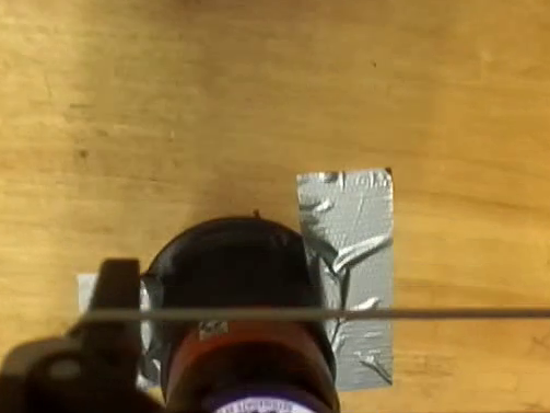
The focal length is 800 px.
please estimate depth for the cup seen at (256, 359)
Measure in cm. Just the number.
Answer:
30.5
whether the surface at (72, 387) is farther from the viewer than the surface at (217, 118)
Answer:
No
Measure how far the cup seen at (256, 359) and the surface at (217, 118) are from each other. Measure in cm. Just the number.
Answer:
13.5
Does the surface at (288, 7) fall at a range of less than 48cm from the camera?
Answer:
Yes
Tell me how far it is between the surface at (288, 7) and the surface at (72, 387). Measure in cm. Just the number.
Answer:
29.9
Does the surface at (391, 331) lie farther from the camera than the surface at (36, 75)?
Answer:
Yes
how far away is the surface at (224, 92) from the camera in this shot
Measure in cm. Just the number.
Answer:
38.9
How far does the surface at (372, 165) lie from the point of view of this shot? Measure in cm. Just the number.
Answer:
41.0
